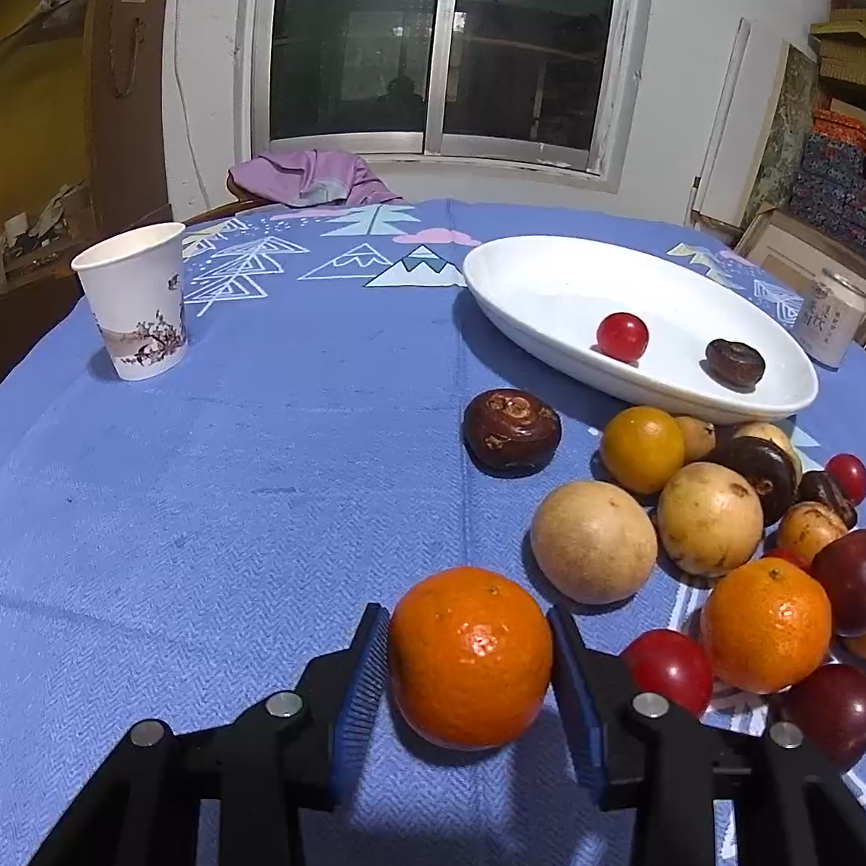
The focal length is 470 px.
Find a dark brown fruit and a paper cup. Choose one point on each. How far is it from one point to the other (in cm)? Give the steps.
Dark brown fruit: at (512, 431), depth ≈ 19.1 cm
Paper cup: at (128, 272), depth ≈ 18.0 cm
Offset in the image plane ≈ 22.0 cm
Depth offset = 19.1 − 18.0 = 1.1 cm
Distance = √(offset in the image plane² + depth offset²) = √(22.0² + 1.1²) = 22.0 cm
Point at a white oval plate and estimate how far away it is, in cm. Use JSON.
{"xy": [546, 290], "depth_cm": 32.9}
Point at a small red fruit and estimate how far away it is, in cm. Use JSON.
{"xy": [622, 338], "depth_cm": 24.2}
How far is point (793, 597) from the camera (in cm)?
11.6
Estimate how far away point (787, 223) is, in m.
1.06
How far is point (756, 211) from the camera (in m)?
1.16
